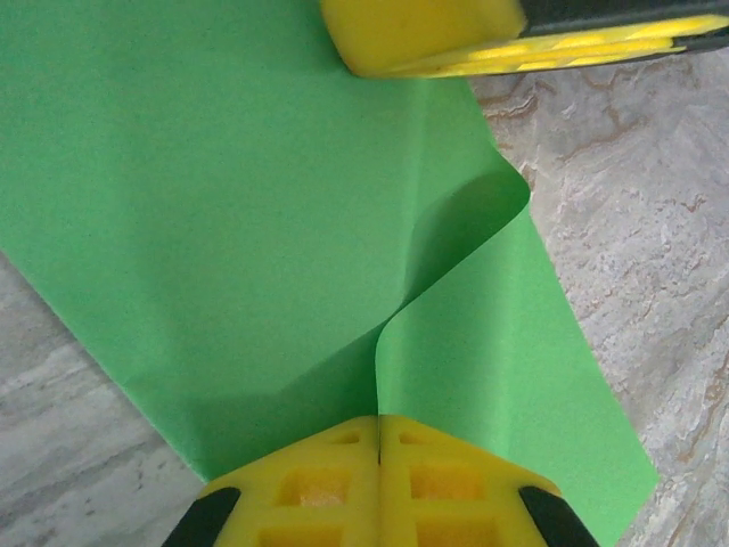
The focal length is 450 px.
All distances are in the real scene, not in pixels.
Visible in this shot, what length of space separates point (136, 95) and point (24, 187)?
0.023m

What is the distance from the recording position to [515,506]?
0.058 m

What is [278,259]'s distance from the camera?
0.087 meters

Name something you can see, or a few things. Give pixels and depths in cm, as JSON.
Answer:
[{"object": "thin bright green paper sheet", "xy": [206, 205], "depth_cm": 8.0}]

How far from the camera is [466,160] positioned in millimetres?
109

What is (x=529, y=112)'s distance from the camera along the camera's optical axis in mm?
120

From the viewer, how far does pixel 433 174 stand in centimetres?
10.4

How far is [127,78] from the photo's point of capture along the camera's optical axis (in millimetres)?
74

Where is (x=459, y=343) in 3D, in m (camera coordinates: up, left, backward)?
(-0.016, -0.021, -0.105)

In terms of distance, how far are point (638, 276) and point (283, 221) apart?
11.9 cm

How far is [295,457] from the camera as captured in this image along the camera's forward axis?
0.073 metres

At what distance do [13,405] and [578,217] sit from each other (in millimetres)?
135

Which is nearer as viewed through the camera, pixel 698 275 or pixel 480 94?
pixel 480 94

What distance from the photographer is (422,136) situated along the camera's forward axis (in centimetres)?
10.3

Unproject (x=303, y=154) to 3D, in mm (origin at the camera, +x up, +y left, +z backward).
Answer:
(24, 13, -89)

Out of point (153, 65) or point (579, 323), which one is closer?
point (153, 65)

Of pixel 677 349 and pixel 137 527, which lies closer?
pixel 137 527

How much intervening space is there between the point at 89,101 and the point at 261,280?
41 millimetres
